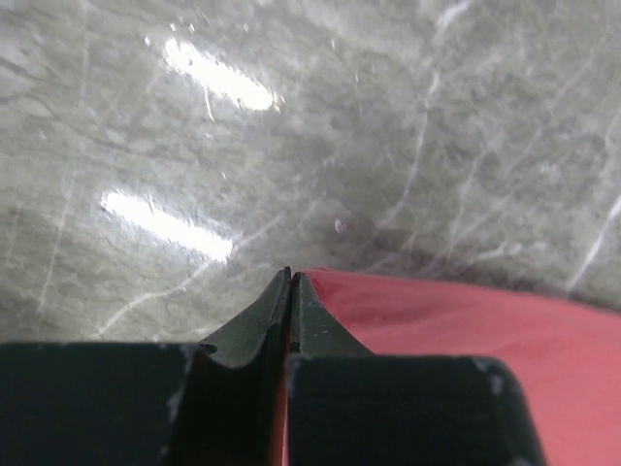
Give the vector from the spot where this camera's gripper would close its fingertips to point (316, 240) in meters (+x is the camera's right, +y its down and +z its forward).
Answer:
(0.010, -0.015, 0.065)

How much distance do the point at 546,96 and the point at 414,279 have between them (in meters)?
0.120

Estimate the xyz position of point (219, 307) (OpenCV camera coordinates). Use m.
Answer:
(-0.052, 0.042, 0.223)

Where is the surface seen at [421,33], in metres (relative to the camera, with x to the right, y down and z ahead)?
(0.056, -0.100, 0.187)

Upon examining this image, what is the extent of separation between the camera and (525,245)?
22.1 cm

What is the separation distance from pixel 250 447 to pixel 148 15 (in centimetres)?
19.3

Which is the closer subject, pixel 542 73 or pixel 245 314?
pixel 245 314

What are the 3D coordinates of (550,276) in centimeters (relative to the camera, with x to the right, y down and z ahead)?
(14.6, 2.5, 22.8)

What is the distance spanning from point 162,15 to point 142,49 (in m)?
0.019

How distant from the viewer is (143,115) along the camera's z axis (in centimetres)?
19.1

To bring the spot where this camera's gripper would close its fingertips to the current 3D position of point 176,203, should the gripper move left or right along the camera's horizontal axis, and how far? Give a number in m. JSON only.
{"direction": "left", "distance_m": 0.066}

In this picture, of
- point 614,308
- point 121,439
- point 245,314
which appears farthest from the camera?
point 614,308

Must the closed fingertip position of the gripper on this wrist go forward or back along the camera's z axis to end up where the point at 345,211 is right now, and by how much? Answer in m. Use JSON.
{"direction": "forward", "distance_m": 0.061}

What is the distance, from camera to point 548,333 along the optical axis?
237 millimetres

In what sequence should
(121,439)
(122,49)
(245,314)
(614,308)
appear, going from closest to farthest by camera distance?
(121,439) → (245,314) → (122,49) → (614,308)

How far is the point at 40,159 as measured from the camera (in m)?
0.195

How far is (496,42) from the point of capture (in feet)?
0.622

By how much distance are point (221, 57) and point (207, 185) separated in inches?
2.53

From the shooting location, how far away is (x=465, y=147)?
0.668ft

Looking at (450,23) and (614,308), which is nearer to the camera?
(450,23)

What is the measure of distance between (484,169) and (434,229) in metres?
0.042

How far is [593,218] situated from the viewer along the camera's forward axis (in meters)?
0.219

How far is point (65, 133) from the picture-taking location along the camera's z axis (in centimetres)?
19.2

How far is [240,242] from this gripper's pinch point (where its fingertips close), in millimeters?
72

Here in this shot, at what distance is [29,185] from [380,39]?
0.197m

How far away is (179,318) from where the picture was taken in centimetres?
22.4

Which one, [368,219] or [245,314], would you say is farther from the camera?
[368,219]
